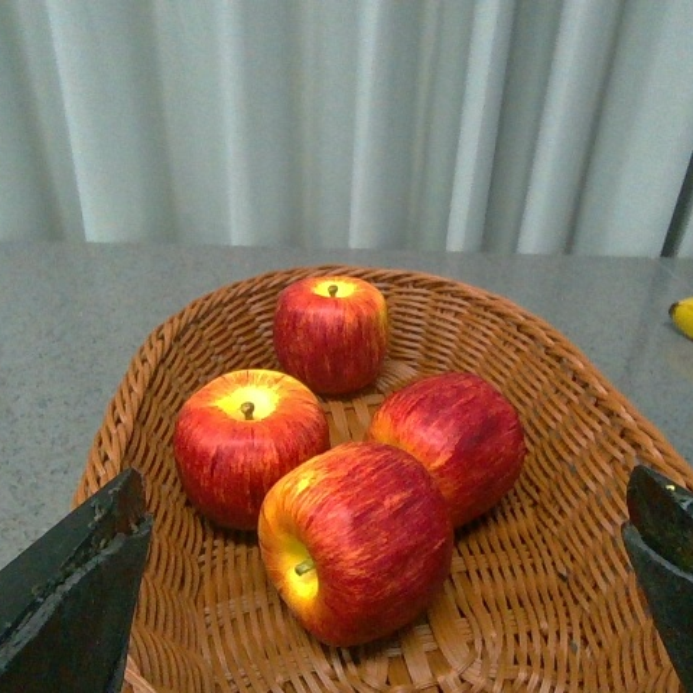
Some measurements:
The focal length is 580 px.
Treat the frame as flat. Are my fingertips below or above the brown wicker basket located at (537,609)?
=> The fingertips appear above the brown wicker basket located at (537,609) in the frame.
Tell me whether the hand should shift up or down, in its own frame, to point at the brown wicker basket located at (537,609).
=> Go down.
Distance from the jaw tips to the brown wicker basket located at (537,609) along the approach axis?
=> 0.074 metres more.
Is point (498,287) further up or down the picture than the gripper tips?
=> In the picture, point (498,287) appears further up.
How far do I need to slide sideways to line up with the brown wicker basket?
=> Close to 0.079 metres to the right.
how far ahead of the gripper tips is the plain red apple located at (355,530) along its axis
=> About 0.060 metres along the axis.
